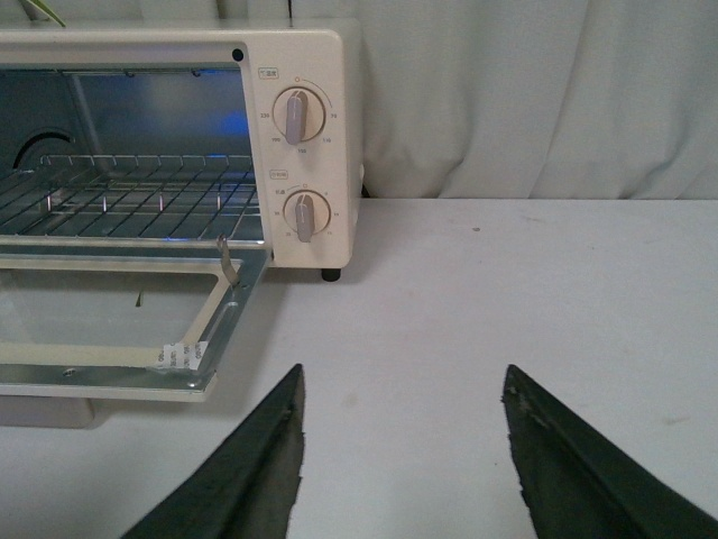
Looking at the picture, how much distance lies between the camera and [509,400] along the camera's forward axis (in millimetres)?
95

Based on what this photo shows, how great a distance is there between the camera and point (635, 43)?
46.4 centimetres

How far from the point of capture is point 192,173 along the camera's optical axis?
0.535 m

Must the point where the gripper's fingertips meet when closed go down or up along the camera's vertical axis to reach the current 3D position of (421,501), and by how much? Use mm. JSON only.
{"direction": "down", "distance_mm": 97}

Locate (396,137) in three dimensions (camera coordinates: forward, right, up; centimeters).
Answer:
(53.5, 4.5, 16.5)

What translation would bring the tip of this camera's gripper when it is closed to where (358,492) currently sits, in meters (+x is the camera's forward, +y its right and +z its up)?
(0.139, -0.008, -0.095)

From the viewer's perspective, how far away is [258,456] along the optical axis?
0.234 ft

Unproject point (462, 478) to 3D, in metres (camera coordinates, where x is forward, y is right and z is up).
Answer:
(0.246, 0.057, -0.113)

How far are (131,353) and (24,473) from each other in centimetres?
8.3

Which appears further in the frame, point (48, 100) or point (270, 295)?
point (48, 100)

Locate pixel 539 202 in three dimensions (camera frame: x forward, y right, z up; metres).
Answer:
(0.582, 0.235, 0.094)

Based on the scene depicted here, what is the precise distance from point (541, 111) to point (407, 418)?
398mm

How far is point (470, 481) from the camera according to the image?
245 mm

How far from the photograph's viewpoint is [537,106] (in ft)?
1.650

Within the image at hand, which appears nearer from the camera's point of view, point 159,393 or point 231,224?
point 159,393

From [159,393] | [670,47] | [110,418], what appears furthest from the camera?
[670,47]

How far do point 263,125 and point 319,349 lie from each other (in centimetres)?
16.9

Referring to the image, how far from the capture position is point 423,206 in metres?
0.576

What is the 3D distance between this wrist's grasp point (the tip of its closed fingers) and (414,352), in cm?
24.1

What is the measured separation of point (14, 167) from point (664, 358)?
604 millimetres

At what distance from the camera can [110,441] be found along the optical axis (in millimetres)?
266

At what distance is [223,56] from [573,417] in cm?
30.4

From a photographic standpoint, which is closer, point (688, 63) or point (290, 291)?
point (290, 291)

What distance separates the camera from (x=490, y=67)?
482mm

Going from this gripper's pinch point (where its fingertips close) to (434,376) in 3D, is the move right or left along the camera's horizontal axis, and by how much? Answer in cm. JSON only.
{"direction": "right", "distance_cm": 4.5}

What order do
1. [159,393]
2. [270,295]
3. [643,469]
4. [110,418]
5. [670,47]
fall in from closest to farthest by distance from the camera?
[643,469]
[159,393]
[110,418]
[270,295]
[670,47]

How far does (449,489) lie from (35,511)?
0.218m
